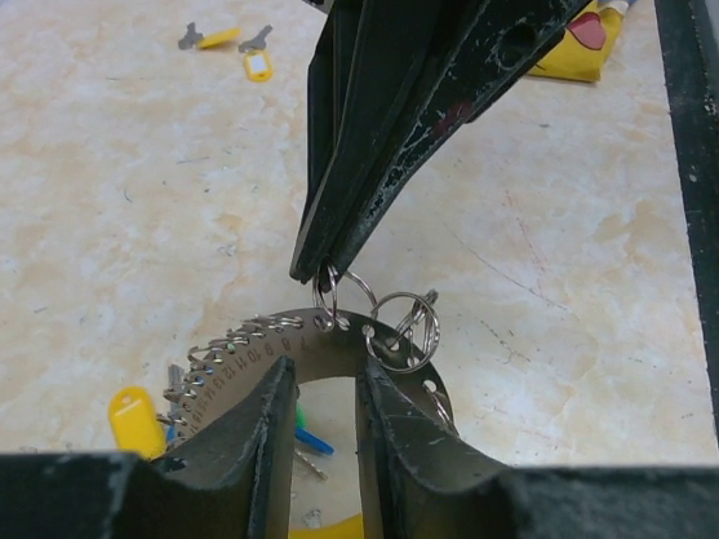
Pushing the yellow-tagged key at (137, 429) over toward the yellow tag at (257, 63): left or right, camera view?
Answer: right
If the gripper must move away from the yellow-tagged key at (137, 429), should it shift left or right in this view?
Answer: right
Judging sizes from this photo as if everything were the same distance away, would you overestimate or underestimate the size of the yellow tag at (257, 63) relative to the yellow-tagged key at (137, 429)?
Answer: underestimate
